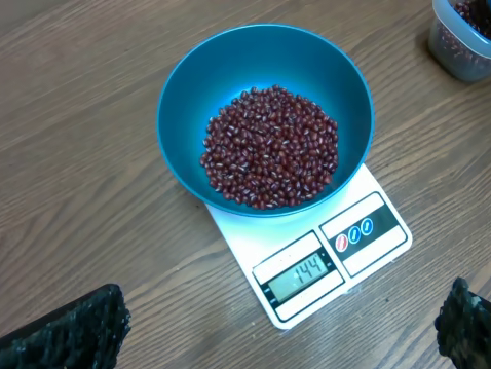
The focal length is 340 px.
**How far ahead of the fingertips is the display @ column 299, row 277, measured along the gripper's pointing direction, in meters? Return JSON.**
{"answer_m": 0.166}

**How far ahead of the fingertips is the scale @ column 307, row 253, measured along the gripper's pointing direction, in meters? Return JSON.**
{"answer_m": 0.179}

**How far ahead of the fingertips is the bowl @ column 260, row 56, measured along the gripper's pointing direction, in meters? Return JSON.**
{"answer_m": 0.259}

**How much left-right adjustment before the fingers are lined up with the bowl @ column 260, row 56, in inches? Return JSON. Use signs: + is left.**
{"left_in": 1.1}

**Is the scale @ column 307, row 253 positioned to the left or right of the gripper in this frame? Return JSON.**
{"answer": "right"}

